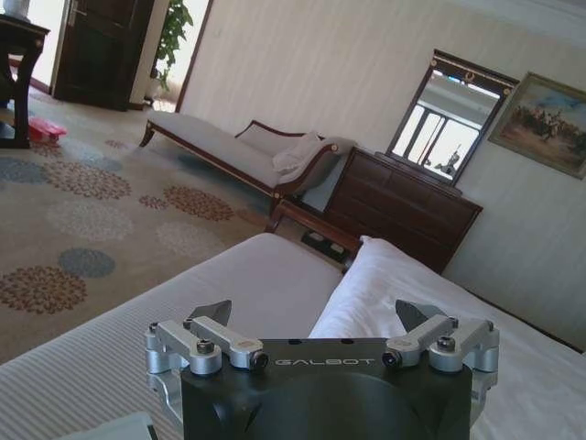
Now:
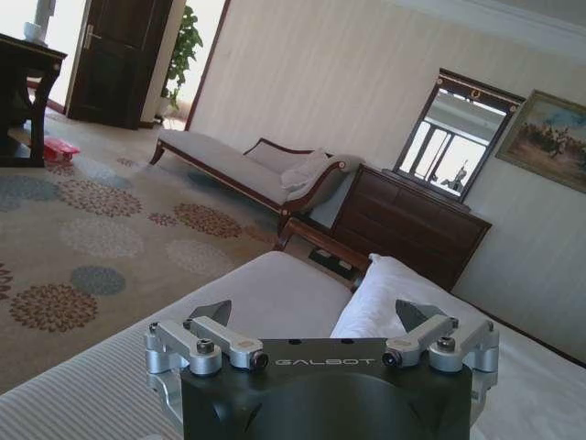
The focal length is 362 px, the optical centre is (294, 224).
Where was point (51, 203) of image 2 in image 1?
[37, 184]
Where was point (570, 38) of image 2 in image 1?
[566, 20]
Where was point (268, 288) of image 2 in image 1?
[259, 269]
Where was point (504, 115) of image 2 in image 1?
[498, 97]
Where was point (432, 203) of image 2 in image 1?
[425, 186]
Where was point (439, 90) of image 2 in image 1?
[434, 72]
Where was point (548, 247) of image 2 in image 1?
[537, 230]
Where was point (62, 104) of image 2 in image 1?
[47, 83]
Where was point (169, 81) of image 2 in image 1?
[159, 61]
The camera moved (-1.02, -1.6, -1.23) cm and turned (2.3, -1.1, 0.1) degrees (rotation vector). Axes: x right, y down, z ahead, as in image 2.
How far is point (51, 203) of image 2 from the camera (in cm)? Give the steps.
Match in image 1: (37, 184)
Lens distortion: small
Without the rotation = (37, 184) rotated by (-2.3, 1.1, -0.1) degrees = (48, 200)
Parallax in x = 48 - 51 = -3 px, too small to triangulate
Depth by eye ≈ 216.7 cm
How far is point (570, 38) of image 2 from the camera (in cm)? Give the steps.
Match in image 1: (566, 20)
Lens distortion: small
Without the rotation = (566, 20) rotated by (-2.3, 1.1, -0.1) degrees = (571, 35)
Parallax in y = 35 - 38 = -3 px, too small to triangulate
Depth by eye ≈ 283.8 cm
